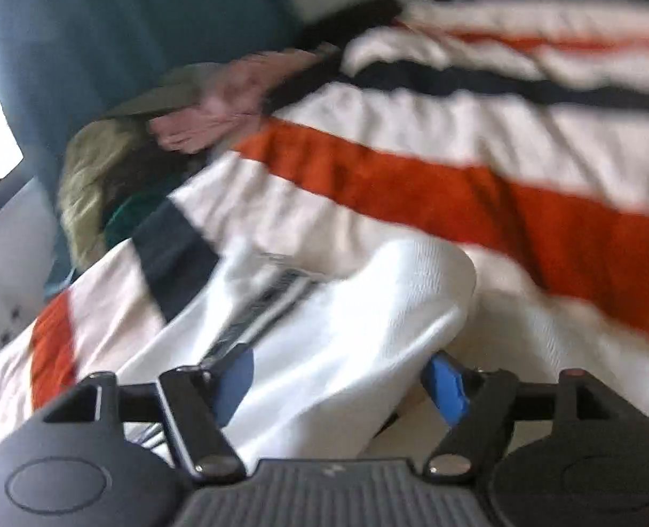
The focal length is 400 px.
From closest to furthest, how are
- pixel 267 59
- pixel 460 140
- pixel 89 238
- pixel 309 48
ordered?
1. pixel 460 140
2. pixel 89 238
3. pixel 267 59
4. pixel 309 48

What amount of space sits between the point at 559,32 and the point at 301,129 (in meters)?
0.437

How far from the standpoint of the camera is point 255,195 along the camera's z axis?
17.77 inches

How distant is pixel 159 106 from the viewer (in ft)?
4.013

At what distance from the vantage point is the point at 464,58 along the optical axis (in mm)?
482

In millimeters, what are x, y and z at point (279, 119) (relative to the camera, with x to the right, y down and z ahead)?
(-68, -218, 573)

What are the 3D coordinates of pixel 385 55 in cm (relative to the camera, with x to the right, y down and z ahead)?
(9.4, -32.9, 56.4)

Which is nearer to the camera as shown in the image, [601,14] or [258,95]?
[601,14]

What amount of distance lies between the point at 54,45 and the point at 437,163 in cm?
158.7

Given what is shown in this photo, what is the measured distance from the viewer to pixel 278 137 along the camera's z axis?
52.9cm

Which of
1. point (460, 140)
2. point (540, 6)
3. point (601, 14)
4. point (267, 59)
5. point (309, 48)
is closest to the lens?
point (460, 140)

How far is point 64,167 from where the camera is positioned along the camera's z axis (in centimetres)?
121.5

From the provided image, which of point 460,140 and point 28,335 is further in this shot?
point 28,335

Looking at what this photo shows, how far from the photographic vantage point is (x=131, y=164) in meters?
1.134

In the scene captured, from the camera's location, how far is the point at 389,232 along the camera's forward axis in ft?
0.973

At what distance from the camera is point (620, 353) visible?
0.145 metres

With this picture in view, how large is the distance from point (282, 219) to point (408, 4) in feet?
4.337

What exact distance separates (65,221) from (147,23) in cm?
88.8

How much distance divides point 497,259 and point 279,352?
0.471 feet

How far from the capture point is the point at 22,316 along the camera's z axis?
1268mm

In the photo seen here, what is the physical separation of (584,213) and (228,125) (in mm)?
1064

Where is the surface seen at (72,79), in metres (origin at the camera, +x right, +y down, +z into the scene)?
(-0.982, -0.708, 1.194)
